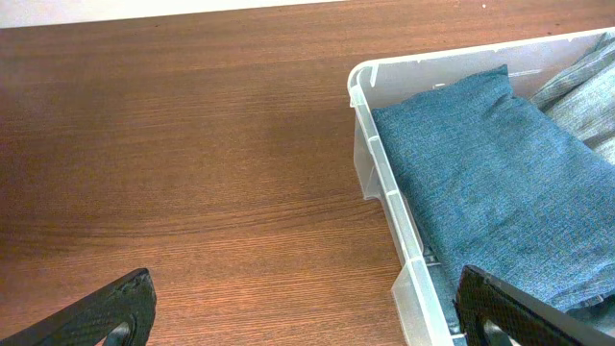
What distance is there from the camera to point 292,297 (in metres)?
0.325

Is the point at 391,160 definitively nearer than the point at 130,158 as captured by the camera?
Yes

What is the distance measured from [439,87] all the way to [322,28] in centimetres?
29.8

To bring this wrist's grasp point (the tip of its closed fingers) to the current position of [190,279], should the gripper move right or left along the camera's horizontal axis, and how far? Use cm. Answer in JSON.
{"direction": "left", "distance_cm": 12.6}

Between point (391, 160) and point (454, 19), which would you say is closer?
point (391, 160)

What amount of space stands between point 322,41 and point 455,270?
41.7 cm

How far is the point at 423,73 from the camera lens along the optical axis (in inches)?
12.56

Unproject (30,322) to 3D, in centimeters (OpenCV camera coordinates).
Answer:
(-28.2, 15.0, 31.4)

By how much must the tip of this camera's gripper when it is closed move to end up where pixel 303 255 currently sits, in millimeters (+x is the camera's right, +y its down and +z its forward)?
(-5, 56, 251)

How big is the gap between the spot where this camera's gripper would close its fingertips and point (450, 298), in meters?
0.192

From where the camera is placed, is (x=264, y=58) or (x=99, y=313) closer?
(x=99, y=313)

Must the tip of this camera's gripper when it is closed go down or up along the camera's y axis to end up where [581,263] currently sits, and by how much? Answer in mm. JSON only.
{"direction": "down", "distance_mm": 28}

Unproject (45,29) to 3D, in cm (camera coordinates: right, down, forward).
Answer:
(-45.7, -25.2, 53.7)

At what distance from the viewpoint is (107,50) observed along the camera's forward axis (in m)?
0.510

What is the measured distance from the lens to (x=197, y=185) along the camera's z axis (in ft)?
1.275

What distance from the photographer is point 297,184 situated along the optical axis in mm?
389

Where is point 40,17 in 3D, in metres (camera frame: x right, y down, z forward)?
(-0.463, -0.271, 0.535)

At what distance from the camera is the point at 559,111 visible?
0.313m

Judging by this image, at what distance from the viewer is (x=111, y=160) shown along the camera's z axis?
16.01 inches

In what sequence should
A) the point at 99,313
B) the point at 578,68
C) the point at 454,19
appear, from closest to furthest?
the point at 99,313, the point at 578,68, the point at 454,19

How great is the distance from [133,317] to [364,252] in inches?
11.42

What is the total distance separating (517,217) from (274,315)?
239mm

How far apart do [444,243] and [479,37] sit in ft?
1.454

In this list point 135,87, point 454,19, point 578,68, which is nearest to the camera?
point 578,68

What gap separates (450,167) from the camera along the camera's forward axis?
258 millimetres

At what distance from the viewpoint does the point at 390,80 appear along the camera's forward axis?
0.317m

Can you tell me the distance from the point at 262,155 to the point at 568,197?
31.6 cm
